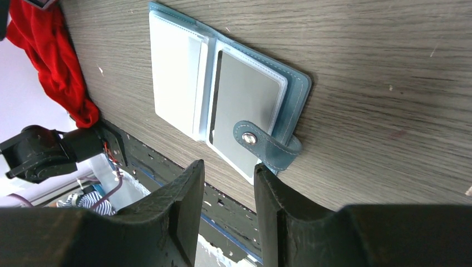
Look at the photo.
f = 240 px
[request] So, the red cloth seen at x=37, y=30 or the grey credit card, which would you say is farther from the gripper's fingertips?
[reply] the red cloth
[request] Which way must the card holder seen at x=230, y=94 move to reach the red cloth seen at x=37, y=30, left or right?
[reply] left
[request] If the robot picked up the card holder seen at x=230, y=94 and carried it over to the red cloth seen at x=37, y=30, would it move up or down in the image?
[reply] up
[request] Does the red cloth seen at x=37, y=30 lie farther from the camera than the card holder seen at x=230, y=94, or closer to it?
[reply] farther
